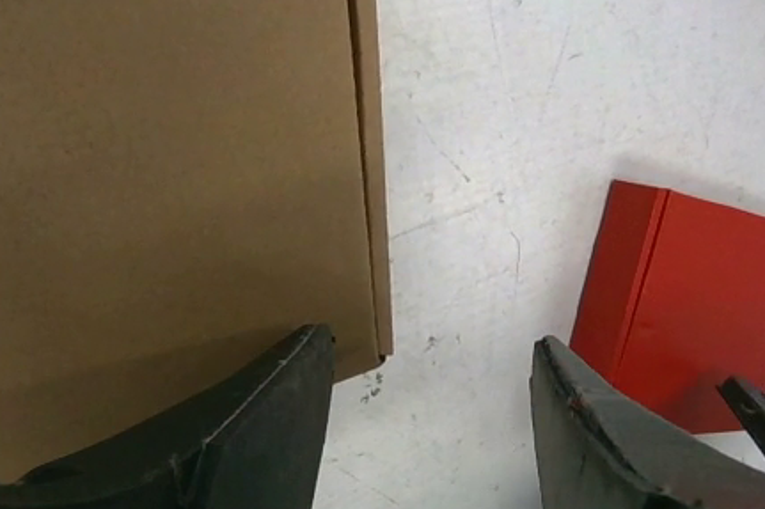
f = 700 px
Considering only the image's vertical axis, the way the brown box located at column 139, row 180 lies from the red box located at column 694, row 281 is up.
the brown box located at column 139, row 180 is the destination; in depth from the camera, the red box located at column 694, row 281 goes closer
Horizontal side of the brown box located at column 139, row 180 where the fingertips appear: right
